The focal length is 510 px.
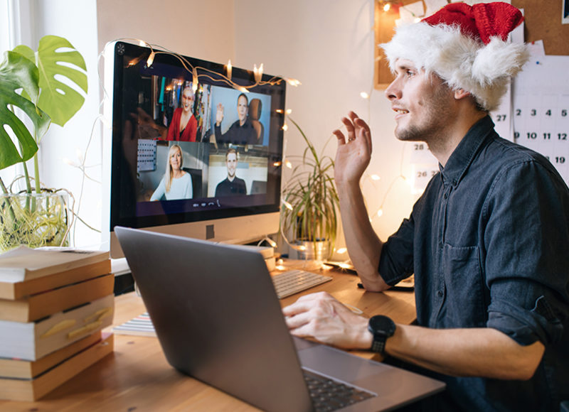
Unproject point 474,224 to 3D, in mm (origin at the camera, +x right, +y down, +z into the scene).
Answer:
(402, 38, 1077)

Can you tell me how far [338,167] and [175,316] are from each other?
881mm

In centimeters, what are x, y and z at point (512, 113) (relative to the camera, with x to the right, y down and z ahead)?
(76, -31, 171)

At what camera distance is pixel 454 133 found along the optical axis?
1.25 m

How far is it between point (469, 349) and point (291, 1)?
1.64m

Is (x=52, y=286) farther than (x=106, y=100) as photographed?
No

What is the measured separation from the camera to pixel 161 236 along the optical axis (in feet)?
2.41

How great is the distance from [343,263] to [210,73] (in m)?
0.76

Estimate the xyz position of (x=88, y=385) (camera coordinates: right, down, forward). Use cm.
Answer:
(-30, 28, 79)

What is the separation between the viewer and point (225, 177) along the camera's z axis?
4.70 feet

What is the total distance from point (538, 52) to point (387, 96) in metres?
0.66

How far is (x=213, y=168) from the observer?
1388mm

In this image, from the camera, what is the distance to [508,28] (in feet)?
3.99

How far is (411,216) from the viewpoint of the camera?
146 centimetres

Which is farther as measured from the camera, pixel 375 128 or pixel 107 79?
pixel 375 128

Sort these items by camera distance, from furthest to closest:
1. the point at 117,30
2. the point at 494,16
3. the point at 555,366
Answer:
the point at 117,30, the point at 494,16, the point at 555,366

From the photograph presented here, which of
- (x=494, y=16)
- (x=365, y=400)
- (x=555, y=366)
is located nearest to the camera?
(x=365, y=400)

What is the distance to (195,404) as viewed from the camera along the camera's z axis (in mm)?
727

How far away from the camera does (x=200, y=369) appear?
0.79 m

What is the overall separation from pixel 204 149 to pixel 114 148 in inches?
10.7

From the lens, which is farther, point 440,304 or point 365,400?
point 440,304

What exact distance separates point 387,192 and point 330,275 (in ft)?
1.68

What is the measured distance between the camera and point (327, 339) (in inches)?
35.4
